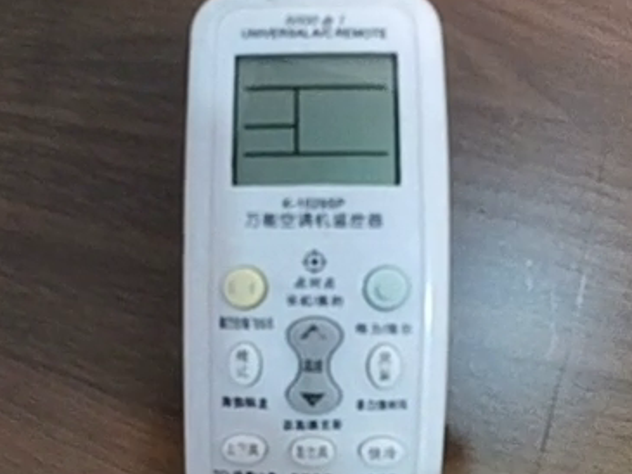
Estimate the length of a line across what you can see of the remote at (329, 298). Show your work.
True span ~ 4.8 cm
Endpoints: (184, 298), (447, 298)
Span in the image = 447 - 184 = 263 px
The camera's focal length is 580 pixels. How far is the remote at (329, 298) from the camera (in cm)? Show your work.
Depth = focal length * true span / span in the image = 580 * 4.8 / 263 = 10.6 cm
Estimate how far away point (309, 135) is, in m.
0.10
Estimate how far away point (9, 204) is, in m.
0.13
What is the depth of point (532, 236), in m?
0.12
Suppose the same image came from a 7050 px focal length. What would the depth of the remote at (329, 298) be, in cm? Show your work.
Depth = focal length * true span / span in the image = 7050 * 4.8 / 263 = 128.7 cm
